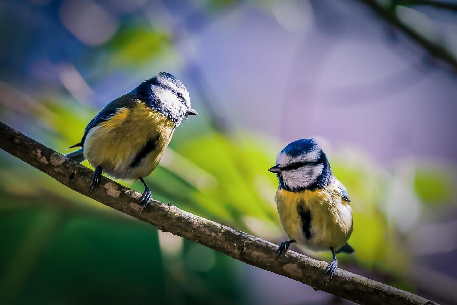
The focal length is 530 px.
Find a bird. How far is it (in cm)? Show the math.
Pixel: (312, 202)
Edges: (293, 141), (331, 277)
Size in pixels = √((331 - 293)² + (277 - 141)²) = 141 px
True size ≈ 8.0 cm
Distance = focal length · true size / size in pixels = 530 · 8.0 / 141 = 30.1 cm
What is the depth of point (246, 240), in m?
0.27
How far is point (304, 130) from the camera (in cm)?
39.2
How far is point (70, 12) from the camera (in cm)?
39.6
